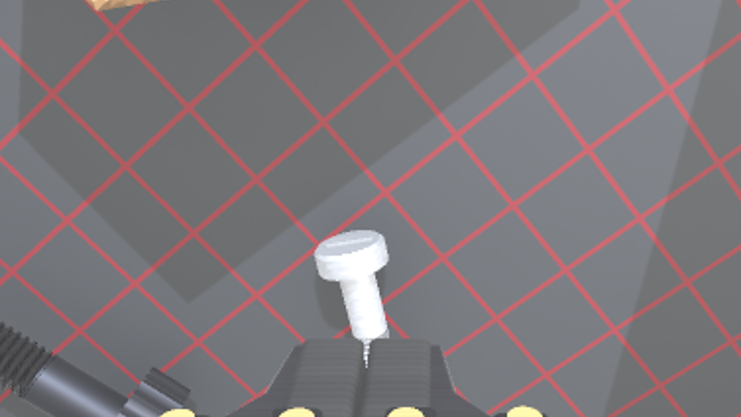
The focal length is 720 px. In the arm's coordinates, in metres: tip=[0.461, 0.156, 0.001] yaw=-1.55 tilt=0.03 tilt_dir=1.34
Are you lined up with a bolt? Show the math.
Bolt: pixel (356, 280)
Going straight down, the gripper lands at: (393, 279)
Gap right in the picture: about -0.007 m
Gap up in the picture: about 0.005 m
Picture right, in the arm's axes = (cos(yaw), sin(yaw)) = (cos(-1.55), sin(-1.55)) = (0.021, -1.000)
Picture up, in the arm's axes = (-sin(yaw), cos(yaw)) = (1.000, 0.021)
Move = gap right * picture right + gap up * picture up = -0.007 * (0.021, -1.000) + 0.005 * (1.000, 0.021) = (0.005, 0.007) m
Goal = tip + move = (0.461, 0.156) + (0.005, 0.007) = (0.466, 0.163) m
Length of the move = sqrt(0.005^2 + 0.007^2) = 0.009 m
Lined up (within 0.02 m)? 0.009 < 0.02, so yes
